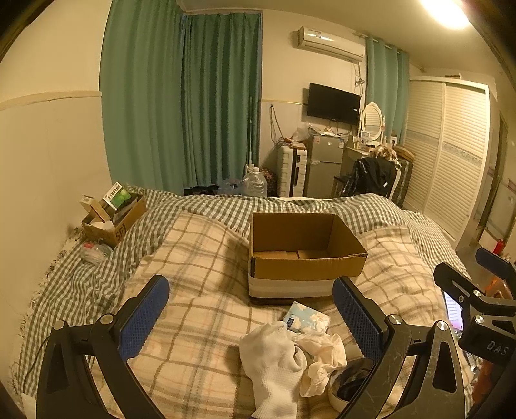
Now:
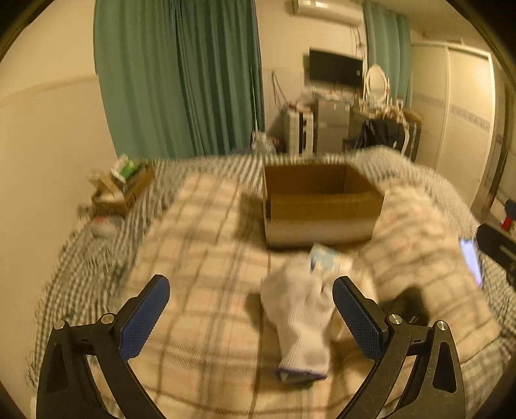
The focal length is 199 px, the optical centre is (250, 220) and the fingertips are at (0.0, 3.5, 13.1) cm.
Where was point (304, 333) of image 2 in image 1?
[275, 391]
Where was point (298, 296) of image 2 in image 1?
[272, 359]
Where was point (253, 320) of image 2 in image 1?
[232, 372]
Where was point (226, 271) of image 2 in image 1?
[208, 324]
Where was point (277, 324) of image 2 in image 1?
[253, 380]
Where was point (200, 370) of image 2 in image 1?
[183, 412]
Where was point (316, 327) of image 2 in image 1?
[287, 386]
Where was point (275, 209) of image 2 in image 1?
[259, 266]
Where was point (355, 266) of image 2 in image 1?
[331, 323]
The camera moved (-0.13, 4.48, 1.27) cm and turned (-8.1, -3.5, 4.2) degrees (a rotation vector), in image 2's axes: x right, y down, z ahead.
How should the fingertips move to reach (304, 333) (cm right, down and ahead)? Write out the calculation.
Same point in image 1: (275, 391)
Lens distortion: too large to triangulate
Estimated depth ≈ 14.6 cm
Right of the camera ≈ 4.6 cm
Down from the camera ≈ 9.7 cm
Offset = (right, down, depth) - fingertips = (4.6, 9.7, 14.6) - (0.0, 3.5, 13.1) = (4.6, 6.2, 1.5) cm
If I closed now, would that point be between the fingertips? no
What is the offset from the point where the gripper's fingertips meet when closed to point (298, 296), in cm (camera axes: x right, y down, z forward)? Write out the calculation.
Same point in image 1: (272, 359)
Lens distortion: too large to triangulate
Estimated depth ≈ 17.2 cm
Right of the camera ≈ 4.5 cm
Down from the camera ≈ 7.0 cm
Offset = (right, down, depth) - fingertips = (4.5, 7.0, 17.2) - (0.0, 3.5, 13.1) = (4.5, 3.5, 4.1) cm
If I closed now, would that point be between the fingertips? no
